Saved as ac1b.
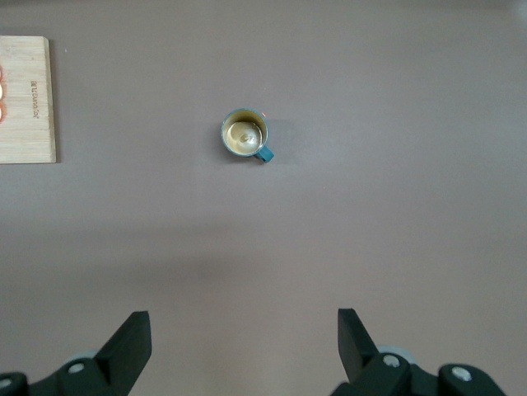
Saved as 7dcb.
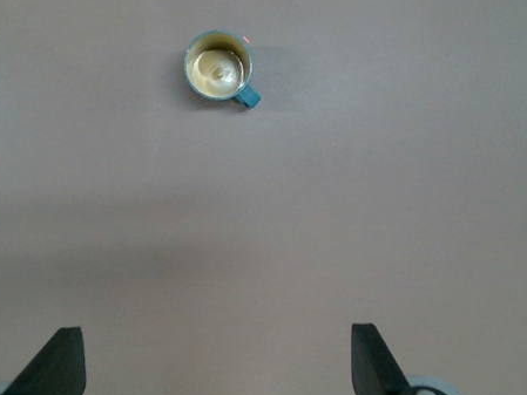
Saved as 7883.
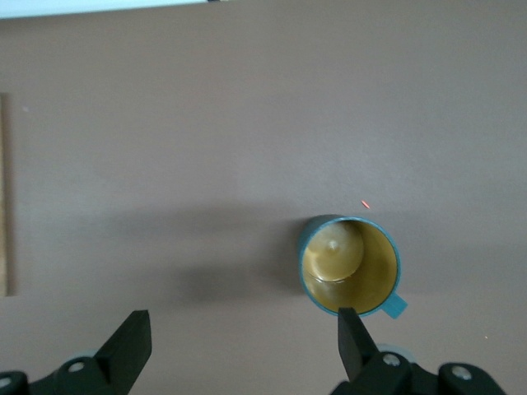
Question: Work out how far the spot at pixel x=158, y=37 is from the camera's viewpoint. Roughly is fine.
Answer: 367 mm

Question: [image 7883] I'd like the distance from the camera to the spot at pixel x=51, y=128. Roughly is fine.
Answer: 373 mm

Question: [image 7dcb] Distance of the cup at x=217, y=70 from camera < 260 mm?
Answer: nope

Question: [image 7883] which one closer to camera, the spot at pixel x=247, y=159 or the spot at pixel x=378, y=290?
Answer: the spot at pixel x=378, y=290

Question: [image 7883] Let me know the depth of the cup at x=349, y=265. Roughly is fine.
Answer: 352 mm

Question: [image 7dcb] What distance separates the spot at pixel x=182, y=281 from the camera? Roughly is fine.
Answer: 668 mm

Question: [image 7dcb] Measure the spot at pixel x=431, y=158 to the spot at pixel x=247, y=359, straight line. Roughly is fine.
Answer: 402 mm

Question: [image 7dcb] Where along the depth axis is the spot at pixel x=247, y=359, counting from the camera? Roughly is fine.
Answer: 693 mm

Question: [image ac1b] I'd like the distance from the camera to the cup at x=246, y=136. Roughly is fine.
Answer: 648 mm

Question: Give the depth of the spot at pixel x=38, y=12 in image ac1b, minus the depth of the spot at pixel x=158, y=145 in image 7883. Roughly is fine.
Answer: 250 mm

